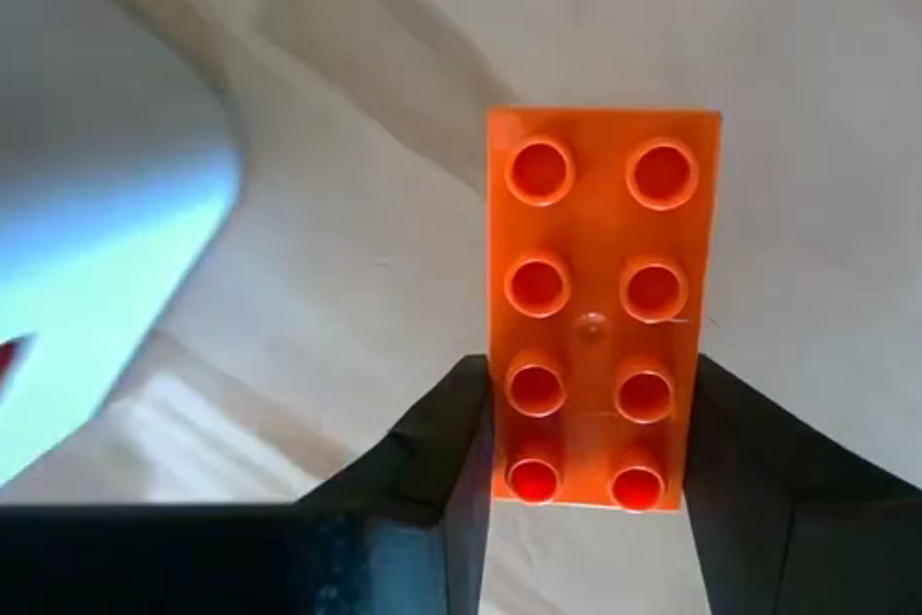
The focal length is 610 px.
Question: How long is the orange two-by-four studded block from one end to the other?
Options: 62.3 cm | 28.4 cm | 5.9 cm | 13.0 cm
Answer: 5.9 cm

Question: I need the width of the orange two-by-four studded block.
Options: 3.0 cm | 5.3 cm
Answer: 3.0 cm

